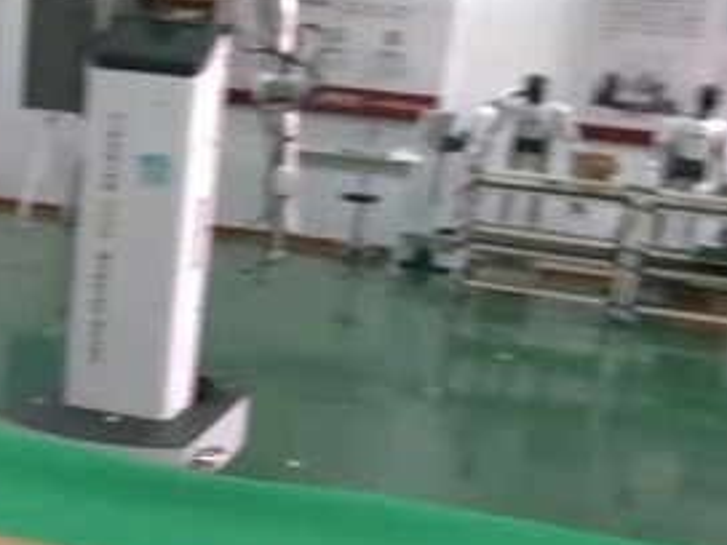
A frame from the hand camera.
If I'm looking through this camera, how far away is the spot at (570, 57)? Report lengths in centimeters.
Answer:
657.0cm or so.
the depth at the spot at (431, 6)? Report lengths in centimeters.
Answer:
Roughly 654.8cm from the viewpoint.
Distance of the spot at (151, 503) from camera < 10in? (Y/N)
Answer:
N.
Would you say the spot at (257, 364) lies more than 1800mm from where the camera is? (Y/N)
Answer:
Y.
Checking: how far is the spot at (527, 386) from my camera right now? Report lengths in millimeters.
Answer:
4431mm.
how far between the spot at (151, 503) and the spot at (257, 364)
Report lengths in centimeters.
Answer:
I get 351.3cm.
